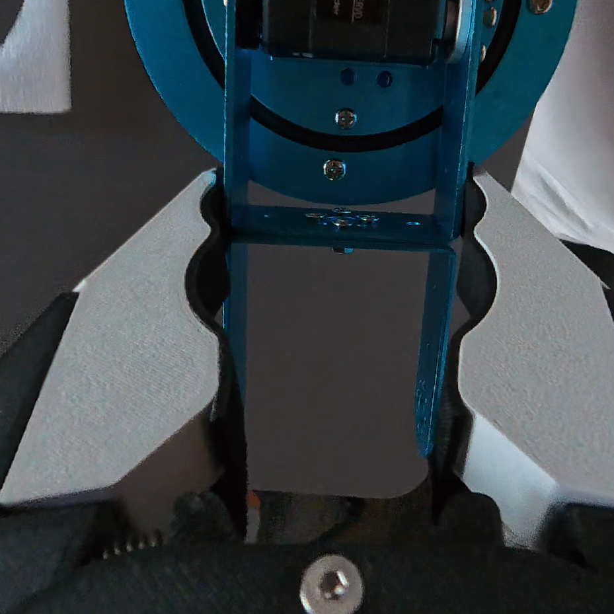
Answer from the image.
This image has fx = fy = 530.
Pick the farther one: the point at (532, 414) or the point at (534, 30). the point at (534, 30)
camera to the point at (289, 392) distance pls about 0.313 meters
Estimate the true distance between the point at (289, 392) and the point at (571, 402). about 0.247 meters
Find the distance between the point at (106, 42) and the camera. about 0.235 meters
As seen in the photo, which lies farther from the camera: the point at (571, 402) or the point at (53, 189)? the point at (53, 189)
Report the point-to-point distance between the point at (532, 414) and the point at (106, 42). about 0.246 meters
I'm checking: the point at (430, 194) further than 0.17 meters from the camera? yes
